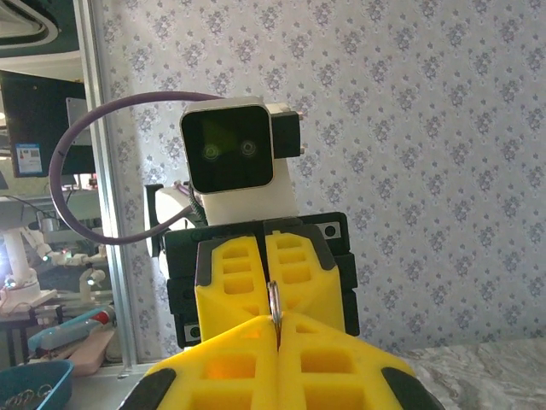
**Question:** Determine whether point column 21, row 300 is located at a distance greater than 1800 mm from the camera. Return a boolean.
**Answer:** false

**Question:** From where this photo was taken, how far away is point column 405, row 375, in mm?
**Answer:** It's roughly 61 mm from the lens.

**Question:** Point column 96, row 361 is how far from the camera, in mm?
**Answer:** 743 mm.

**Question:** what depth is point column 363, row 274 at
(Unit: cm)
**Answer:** The depth is 76.9 cm.

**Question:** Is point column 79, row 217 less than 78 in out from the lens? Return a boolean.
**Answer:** true

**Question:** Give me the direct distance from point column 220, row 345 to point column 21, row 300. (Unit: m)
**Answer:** Estimated: 1.388 m.

